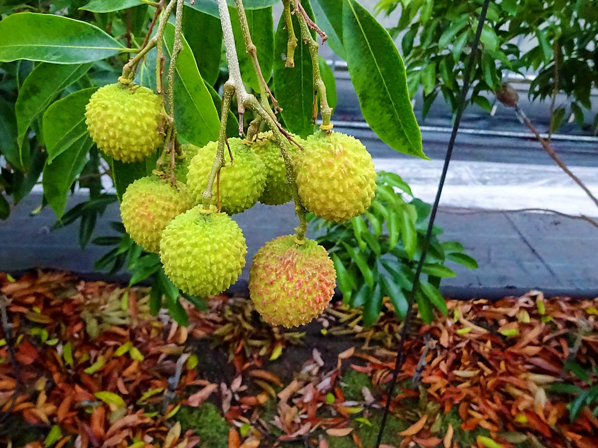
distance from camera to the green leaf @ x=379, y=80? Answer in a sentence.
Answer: Measured from the camera, the green leaf @ x=379, y=80 is 24.2 centimeters away.
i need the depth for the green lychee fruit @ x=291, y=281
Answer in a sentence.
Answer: The distance between the lens and the green lychee fruit @ x=291, y=281 is 24.2 centimeters.
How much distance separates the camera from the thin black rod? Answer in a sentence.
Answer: The range from the camera to the thin black rod is 33.5 centimeters.
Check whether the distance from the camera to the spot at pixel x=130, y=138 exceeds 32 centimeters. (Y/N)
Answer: N.
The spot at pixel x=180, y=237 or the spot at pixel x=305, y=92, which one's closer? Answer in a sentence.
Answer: Between the spot at pixel x=180, y=237 and the spot at pixel x=305, y=92, the nearer to the camera turns out to be the spot at pixel x=180, y=237.
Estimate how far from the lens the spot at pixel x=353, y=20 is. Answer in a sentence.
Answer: In this image, the depth of the spot at pixel x=353, y=20 is roughly 24.8 centimeters.
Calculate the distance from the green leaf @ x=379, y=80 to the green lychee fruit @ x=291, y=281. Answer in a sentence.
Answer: Measured point to point, the green leaf @ x=379, y=80 and the green lychee fruit @ x=291, y=281 are 8.5 centimeters apart.
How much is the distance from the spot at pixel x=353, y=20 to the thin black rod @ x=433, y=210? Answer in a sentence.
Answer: Measured point to point, the spot at pixel x=353, y=20 and the thin black rod @ x=433, y=210 are 13.1 centimeters apart.
